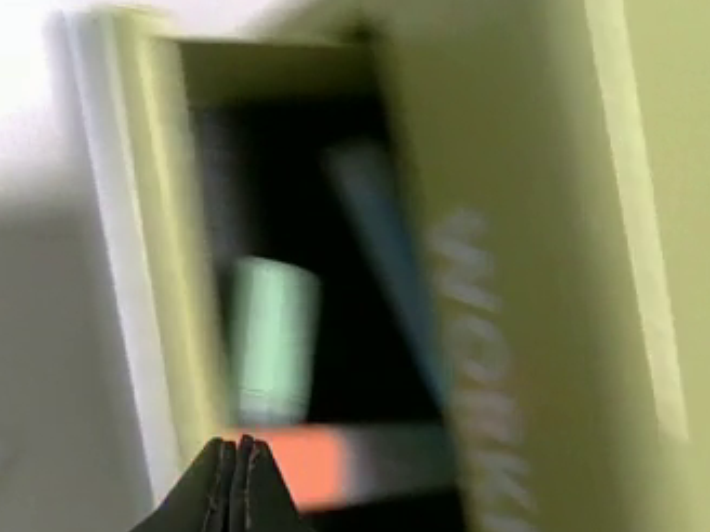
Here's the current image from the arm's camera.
Could you estimate how far the surface at (72, 269) is from the camera?
12.6 inches

Judging by depth only, is the surface at (360, 57) nearer to the viewer than the surface at (511, 113)? (Y/N)
N

What's farther from the viewpoint: the surface at (633, 89) or the surface at (267, 74)?
The surface at (267, 74)

distance from camera to the surface at (347, 18)?
9.5 inches

For the log: distance between the surface at (633, 89) and the surface at (511, 113)?
1.0 inches

At what distance from the camera does the surface at (53, 7) appear?
12.9 inches

How far is it from the surface at (347, 18) over to the surface at (53, 7)?
5.8 inches

